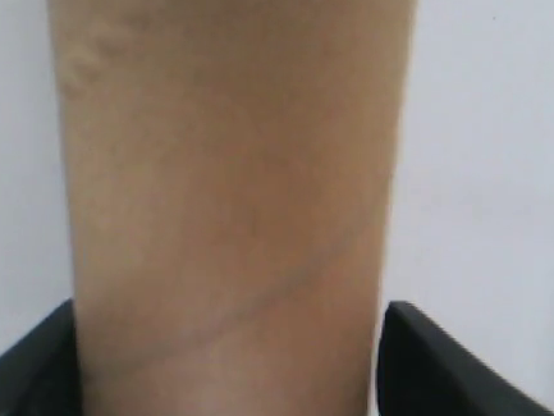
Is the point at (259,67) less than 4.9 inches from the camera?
yes
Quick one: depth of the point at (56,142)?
~12.8 centimetres
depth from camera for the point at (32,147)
~12.7 centimetres
